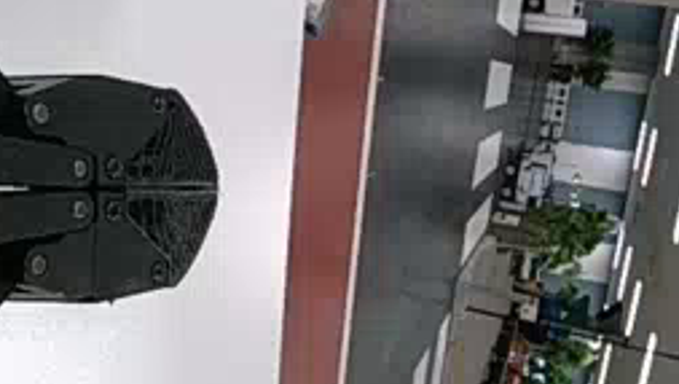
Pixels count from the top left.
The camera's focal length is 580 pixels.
the spot at [425, 208] depth from viewpoint: 4.7 m
shallower of the spot at [256, 49] and the spot at [350, 95]: the spot at [256, 49]
the spot at [581, 232] depth value: 8.8 m
farther from viewpoint the spot at [403, 200] vs the spot at [492, 189]: the spot at [492, 189]
point-to-point distance the spot at [492, 189]–the spot at [425, 208]: 3.7 m
